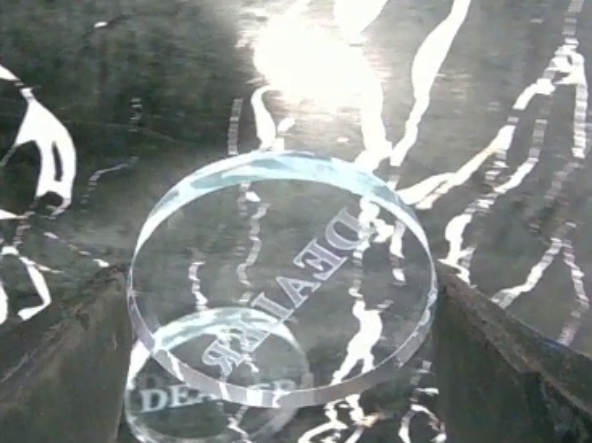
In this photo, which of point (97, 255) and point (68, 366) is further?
point (97, 255)

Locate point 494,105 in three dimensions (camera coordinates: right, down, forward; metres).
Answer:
(0.059, -0.035, 0.207)

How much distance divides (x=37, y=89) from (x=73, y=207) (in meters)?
0.03

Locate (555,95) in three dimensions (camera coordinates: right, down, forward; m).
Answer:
(0.080, -0.039, 0.213)

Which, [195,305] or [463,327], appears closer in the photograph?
[463,327]

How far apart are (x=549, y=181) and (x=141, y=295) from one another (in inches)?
5.83

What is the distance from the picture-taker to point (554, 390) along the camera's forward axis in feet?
0.28

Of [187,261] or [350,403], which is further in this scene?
[350,403]

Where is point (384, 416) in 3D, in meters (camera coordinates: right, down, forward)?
(0.032, 0.071, 0.257)

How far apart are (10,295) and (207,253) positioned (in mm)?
76

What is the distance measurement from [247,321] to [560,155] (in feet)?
0.43

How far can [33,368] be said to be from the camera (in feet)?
0.30

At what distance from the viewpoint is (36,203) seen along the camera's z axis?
0.17m

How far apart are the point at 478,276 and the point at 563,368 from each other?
5.83 inches

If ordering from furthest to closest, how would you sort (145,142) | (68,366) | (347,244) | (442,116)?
(442,116), (145,142), (347,244), (68,366)

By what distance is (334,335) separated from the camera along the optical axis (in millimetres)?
146

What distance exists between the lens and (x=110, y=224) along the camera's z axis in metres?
0.18

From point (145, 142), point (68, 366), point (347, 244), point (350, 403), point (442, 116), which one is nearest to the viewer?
point (68, 366)

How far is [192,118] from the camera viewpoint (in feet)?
0.58

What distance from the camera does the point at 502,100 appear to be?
0.21 m

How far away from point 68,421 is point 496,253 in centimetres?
16.9

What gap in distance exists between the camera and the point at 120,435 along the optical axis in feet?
0.72

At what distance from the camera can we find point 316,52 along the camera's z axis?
0.590 feet
